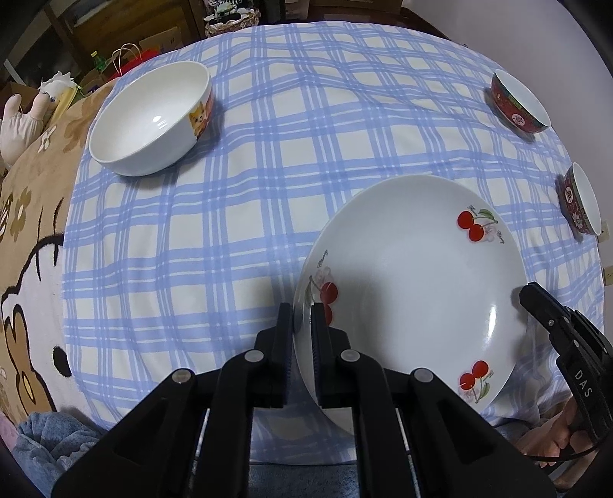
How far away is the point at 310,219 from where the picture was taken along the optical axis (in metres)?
0.18

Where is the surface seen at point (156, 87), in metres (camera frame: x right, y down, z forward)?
(-0.161, -0.177, 0.175)

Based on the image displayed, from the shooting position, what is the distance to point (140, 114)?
0.18m

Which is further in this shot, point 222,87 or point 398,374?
point 222,87

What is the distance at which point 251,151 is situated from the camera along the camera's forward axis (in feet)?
0.62

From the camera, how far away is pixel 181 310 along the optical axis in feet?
0.52

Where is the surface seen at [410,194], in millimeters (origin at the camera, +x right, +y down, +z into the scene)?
(75, -39, 149)

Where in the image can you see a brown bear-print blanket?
(27,237)

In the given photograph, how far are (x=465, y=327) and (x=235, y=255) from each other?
7.38 inches

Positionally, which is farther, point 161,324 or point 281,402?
point 161,324

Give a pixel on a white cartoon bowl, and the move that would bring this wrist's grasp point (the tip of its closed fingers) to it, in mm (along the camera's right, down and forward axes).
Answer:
(153, 115), offset (-168, -185, 62)

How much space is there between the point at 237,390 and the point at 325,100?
0.23m

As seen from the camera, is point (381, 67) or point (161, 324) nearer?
point (161, 324)

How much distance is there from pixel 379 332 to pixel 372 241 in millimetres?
63

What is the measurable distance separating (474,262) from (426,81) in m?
0.24

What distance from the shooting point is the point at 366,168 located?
0.18 m

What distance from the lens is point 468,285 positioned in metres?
0.15

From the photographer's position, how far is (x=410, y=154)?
0.604ft

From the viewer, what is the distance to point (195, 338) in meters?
0.15
